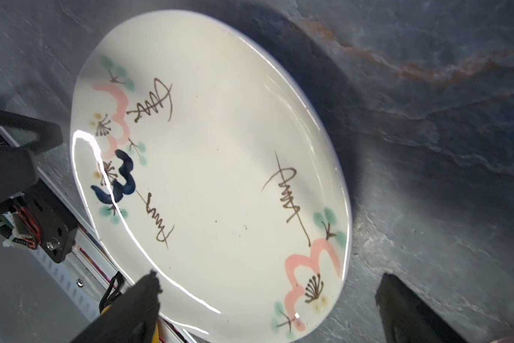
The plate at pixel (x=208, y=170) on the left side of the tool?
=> Yes
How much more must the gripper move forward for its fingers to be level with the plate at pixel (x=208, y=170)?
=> 0.073m
